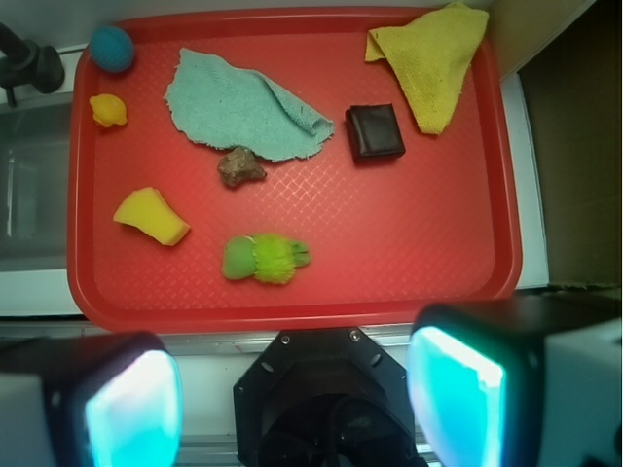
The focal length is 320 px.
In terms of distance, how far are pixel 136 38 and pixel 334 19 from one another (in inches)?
7.74

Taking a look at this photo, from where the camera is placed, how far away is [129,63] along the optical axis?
29.2 centimetres

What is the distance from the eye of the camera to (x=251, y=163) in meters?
0.276

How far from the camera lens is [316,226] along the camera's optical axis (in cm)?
29.5

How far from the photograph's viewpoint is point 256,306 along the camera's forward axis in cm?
28.7

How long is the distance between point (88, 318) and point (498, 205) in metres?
0.401

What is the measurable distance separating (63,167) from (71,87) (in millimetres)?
87

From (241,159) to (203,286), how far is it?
11.8 centimetres

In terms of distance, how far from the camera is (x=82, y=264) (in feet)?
0.918

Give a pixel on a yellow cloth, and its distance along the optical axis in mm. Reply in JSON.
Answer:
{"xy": [433, 58], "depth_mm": 286}

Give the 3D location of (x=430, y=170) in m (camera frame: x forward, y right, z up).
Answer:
(0.303, 0.129, 0.064)

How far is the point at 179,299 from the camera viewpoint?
0.939ft

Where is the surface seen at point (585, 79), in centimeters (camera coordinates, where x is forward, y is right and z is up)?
(24.1, 24.6, 13.5)

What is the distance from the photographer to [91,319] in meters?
0.275

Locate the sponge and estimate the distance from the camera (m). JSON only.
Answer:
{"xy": [151, 215], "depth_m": 0.272}

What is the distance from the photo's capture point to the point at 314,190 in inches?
11.71

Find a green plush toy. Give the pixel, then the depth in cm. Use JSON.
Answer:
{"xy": [265, 257], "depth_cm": 26.1}

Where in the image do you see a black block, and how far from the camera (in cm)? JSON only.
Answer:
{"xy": [377, 131], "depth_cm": 28.4}

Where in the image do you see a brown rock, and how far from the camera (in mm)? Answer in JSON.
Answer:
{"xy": [240, 165], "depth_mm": 273}

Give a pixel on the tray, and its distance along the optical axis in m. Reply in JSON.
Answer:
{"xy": [448, 244], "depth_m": 0.297}
